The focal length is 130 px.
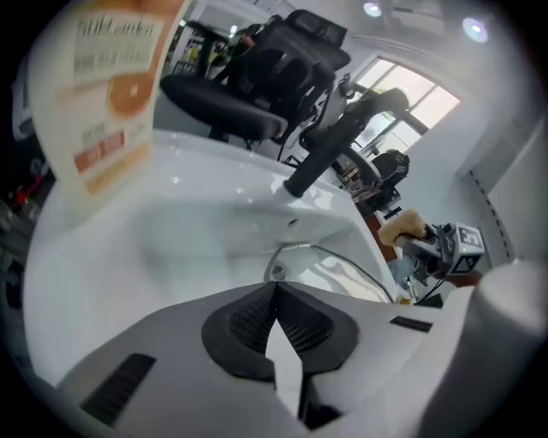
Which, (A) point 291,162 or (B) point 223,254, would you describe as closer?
(B) point 223,254

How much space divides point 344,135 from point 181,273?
0.32 m

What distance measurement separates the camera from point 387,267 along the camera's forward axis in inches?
12.54

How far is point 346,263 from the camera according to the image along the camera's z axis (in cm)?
32.7

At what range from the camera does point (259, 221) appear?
7.73 inches

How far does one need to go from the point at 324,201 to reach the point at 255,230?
0.18 metres

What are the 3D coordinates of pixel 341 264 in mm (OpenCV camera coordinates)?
(184, 132, 328)

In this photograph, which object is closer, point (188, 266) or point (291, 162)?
point (188, 266)

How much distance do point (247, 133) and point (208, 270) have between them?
0.39 meters

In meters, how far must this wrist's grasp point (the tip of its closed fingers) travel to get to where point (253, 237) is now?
0.12

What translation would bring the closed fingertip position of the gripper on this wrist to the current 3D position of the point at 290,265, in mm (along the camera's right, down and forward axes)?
(27, 56, 174)

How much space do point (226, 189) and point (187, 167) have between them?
0.06 m

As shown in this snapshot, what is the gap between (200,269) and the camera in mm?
184

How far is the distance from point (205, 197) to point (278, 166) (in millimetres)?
162

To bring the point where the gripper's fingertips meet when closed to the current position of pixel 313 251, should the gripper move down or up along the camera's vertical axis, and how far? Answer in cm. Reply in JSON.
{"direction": "down", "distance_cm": 3.9}

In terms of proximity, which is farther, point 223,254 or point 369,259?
point 369,259

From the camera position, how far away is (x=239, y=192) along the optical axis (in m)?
0.17

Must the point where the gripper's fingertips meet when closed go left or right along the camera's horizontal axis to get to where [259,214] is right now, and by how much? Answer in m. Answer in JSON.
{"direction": "left", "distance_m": 0.030}

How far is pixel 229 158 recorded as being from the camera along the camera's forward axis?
0.605 ft

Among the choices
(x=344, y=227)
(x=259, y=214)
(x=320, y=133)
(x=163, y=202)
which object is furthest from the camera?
(x=320, y=133)

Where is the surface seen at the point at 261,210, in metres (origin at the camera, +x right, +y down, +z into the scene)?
(-0.020, -0.010, 0.185)

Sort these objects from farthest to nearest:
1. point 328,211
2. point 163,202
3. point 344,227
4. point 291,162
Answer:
point 291,162, point 344,227, point 328,211, point 163,202

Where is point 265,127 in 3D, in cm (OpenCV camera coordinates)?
(-3.0, -28.8, 36.0)

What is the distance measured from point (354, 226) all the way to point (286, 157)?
145.5cm

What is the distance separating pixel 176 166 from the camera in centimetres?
12.8

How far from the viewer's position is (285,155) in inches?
63.33

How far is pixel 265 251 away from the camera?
0.890 feet
